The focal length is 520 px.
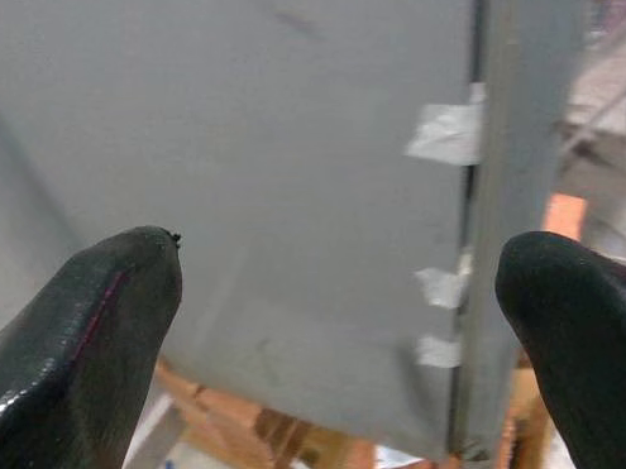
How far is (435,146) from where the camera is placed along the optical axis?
0.927ft

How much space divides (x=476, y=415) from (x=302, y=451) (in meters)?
0.391

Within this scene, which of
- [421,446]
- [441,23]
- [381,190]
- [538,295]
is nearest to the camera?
[538,295]

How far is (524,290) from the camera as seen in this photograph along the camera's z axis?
9.5 centimetres

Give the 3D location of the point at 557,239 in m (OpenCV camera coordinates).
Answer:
(0.043, 0.001, 0.091)

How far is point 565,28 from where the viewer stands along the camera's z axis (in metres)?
0.217

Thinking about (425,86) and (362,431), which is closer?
(425,86)

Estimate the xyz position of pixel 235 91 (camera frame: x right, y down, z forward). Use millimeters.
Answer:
(-49, -90, 322)

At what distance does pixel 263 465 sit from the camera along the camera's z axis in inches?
31.04

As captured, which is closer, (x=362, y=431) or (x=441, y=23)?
(x=441, y=23)

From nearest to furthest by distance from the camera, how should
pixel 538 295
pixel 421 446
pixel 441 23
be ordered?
1. pixel 538 295
2. pixel 441 23
3. pixel 421 446

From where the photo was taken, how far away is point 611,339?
7.1 cm

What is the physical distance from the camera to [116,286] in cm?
7.1

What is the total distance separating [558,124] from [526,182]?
0.039 meters

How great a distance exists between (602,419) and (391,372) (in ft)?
1.373

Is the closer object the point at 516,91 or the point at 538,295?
the point at 538,295

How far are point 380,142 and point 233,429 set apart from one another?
57.8 cm

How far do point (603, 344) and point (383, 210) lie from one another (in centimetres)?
26.6

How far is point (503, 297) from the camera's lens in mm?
103

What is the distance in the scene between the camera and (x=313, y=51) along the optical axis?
10.84 inches

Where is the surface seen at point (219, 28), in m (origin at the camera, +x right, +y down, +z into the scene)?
(-0.054, -0.119, 0.293)

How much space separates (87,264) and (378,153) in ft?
0.809

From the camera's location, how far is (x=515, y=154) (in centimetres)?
26.8
